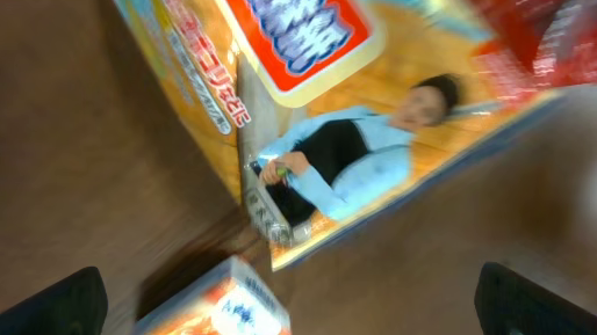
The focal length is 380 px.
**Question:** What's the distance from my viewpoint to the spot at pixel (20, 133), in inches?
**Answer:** 7.3

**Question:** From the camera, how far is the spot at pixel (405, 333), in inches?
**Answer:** 9.9

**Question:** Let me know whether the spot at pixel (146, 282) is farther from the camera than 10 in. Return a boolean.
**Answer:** false

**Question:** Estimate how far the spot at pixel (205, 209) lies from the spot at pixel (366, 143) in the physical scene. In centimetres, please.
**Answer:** 10.3

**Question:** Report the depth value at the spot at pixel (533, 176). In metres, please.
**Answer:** 0.233

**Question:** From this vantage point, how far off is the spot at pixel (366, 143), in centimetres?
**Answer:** 15.0

